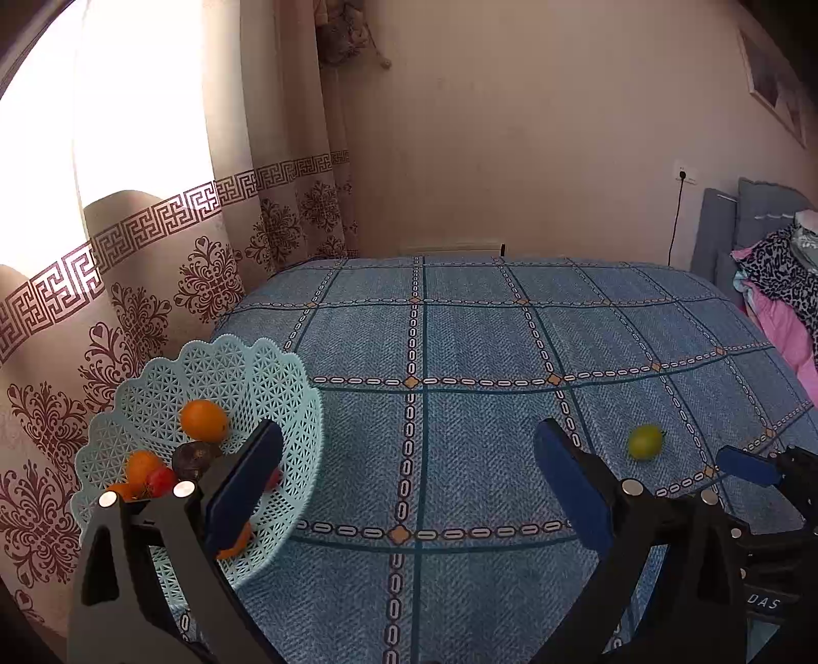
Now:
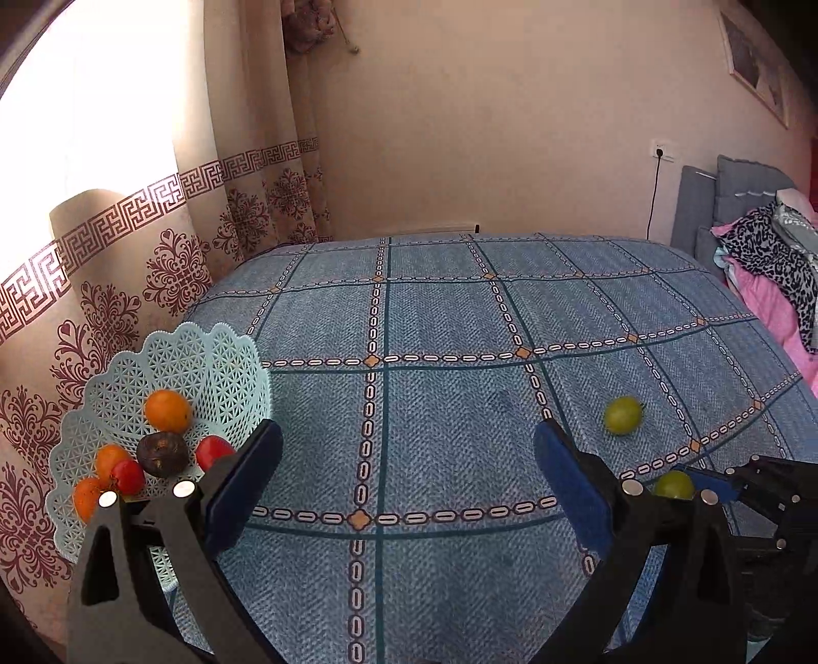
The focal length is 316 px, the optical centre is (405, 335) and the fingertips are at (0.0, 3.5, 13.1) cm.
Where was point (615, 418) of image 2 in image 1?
[637, 444]
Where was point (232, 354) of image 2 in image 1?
[275, 370]
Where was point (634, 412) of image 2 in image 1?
[654, 438]
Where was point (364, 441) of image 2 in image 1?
[405, 460]
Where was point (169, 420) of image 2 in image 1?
[206, 430]
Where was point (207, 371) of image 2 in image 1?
[247, 384]
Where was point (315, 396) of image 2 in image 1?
[355, 414]
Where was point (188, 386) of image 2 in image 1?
[225, 397]
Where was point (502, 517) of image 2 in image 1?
[532, 534]
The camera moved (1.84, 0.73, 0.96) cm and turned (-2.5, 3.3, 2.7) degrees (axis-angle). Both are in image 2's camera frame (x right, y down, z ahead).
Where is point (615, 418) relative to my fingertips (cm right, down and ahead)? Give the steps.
In image 1: (637, 444)
Lens distortion: too large to triangulate
Depth ≈ 17.7 cm
Right of the camera ≈ 14.5 cm
Down from the camera ≈ 5.7 cm
Offset = (right, down, depth) − fingertips = (14.5, 5.7, 17.7) − (0.0, 3.5, 13.1) = (14.5, 2.2, 4.6) cm
If I closed now, would that point be between the fingertips? no
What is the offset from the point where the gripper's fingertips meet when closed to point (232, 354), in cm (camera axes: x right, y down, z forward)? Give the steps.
In image 1: (275, 370)
Lens distortion: too large to triangulate
Depth ≈ 21.1 cm
Right of the camera ≈ -13.0 cm
Down from the camera ≈ 1.5 cm
Offset = (right, down, depth) − fingertips = (-13.0, 1.5, 21.1) − (0.0, 3.5, 13.1) = (-13.0, -2.0, 8.0) cm
If I closed now, would that point be between the fingertips? no
